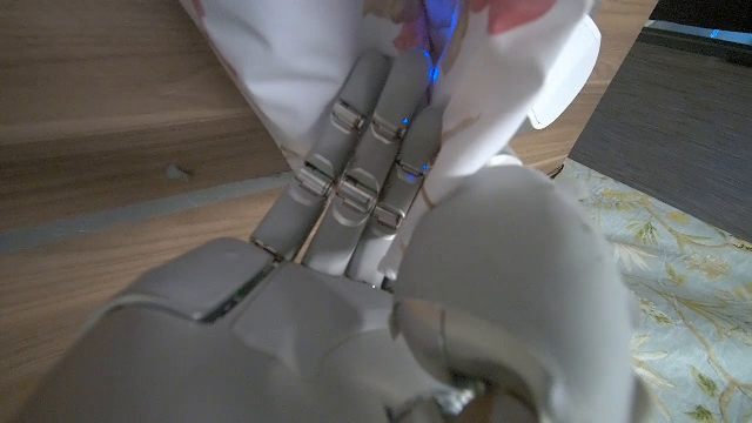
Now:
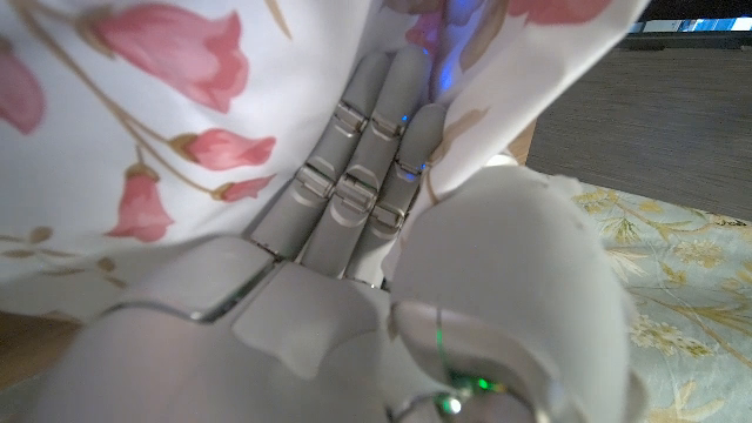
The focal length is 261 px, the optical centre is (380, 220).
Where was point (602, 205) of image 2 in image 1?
[632, 205]
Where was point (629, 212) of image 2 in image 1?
[655, 217]
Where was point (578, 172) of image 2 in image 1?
[627, 180]
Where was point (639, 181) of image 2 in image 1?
[688, 204]
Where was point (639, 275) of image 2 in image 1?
[643, 269]
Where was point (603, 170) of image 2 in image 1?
[653, 185]
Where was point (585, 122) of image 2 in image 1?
[650, 131]
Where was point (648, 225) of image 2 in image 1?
[668, 232]
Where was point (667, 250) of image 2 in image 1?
[678, 257]
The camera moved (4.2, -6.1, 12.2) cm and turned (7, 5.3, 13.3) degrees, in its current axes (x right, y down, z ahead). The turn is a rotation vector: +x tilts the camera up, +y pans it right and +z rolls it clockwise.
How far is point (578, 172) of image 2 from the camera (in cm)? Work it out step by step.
In image 1: (627, 180)
Lens distortion: small
Corrected for the turn = (627, 180) rotated by (-7, -5.3, -13.3) degrees = (570, 166)
Shift in x = 570 − 578 = -8 px, too small to triangulate
Depth by eye ≈ 159.2 cm
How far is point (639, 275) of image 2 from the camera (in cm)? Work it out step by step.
In image 1: (643, 269)
Lens distortion: small
Corrected for the turn = (643, 269) rotated by (-7, -5.3, -13.3) degrees = (609, 241)
Shift in y = 241 − 275 = -34 px
Pixels from centre = 241 − 220 = 21 px
Depth = (focal length × move down − pixels from centre × move ahead) ÷ shift = (261 × (-6.1) − 21 × 12.2) ÷ (-34) = (-1592.1 − 256.2) ÷ (-34) = -1848.3 ÷ (-34) = 54.4 cm
